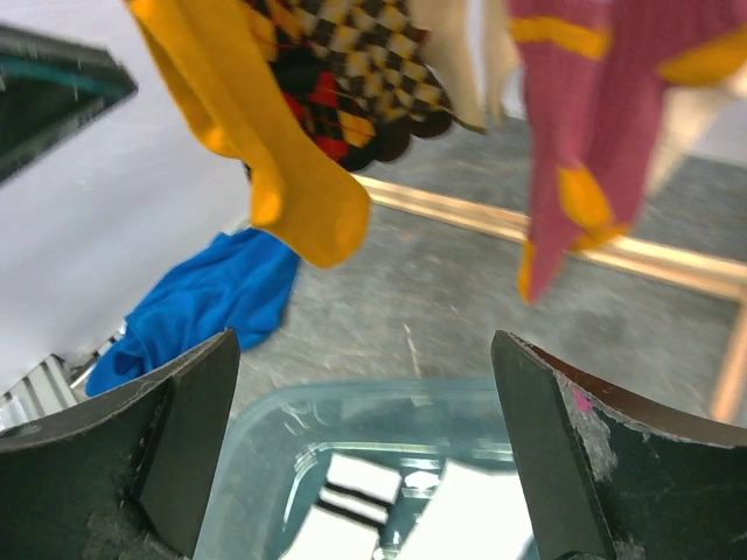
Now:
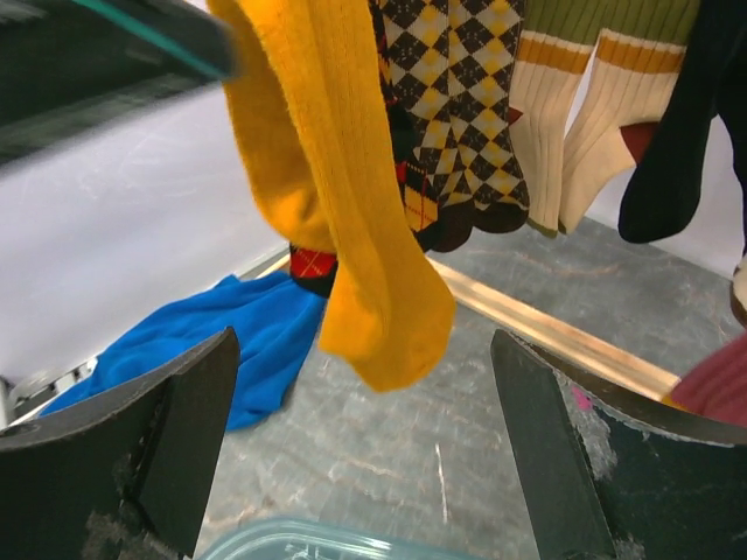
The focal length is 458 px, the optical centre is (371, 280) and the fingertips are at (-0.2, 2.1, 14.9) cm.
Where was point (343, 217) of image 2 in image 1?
[233, 129]
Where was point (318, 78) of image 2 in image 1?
[191, 43]
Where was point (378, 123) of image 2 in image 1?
[257, 62]
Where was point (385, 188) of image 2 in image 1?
[276, 108]
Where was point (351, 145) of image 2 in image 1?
[236, 81]
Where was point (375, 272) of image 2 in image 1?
[268, 164]
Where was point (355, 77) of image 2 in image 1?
[229, 35]
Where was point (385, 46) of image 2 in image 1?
[293, 0]
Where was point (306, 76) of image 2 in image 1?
[181, 44]
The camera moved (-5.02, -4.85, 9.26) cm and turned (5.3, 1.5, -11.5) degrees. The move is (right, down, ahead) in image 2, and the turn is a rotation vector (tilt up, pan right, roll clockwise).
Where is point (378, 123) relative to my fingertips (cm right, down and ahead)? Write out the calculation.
Match in image 1: (257, 62)
Lens distortion: small
Corrected for the turn = (257, 62) rotated by (-5.3, -1.5, 11.5) degrees = (289, 92)
Shift in x = 289 - 378 = -89 px
Pixels from centre = 289 - 371 = -82 px
Depth = (focal length * move right - pixels from centre * move ahead) / shift = (458 * (-5.02) - (-82) * 9.26) / (-89) = (-2299.16 - (-759.32)) / (-89) = -1539.84 / (-89) = 17.3 cm
Right of the camera = (x - centre x) * depth / focal length = (378 - 371) * 17.3 / 458 = 0.3 cm
Down from the camera = (y - centre y) * depth / focal length = (123 - 280) * 17.3 / 458 = -5.9 cm
From the fingertips = (right, down, depth) - fingertips = (0.3, -5.9, 17.3) - (-0.2, 2.1, 14.9) = (0.5, -8.0, 2.4) cm
Between the fingers? no
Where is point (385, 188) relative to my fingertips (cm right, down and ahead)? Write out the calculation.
Match in image 1: (276, 108)
Lens distortion: small
Corrected for the turn = (276, 108) rotated by (-5.3, -1.5, 11.5) degrees = (298, 138)
Shift in x = 298 - 385 = -87 px
Pixels from centre = 298 - 371 = -73 px
Depth = (focal length * move right - pixels from centre * move ahead) / shift = (458 * (-5.02) - (-73) * 9.26) / (-87) = (-2299.16 - (-675.98)) / (-87) = -1623.18 / (-87) = 18.7 cm
Right of the camera = (x - centre x) * depth / focal length = (385 - 371) * 18.7 / 458 = 0.6 cm
Down from the camera = (y - centre y) * depth / focal length = (188 - 280) * 18.7 / 458 = -3.8 cm
From the fingertips = (right, down, depth) - fingertips = (0.6, -3.8, 18.7) - (-0.2, 2.1, 14.9) = (0.8, -5.9, 3.8) cm
Between the fingers? no
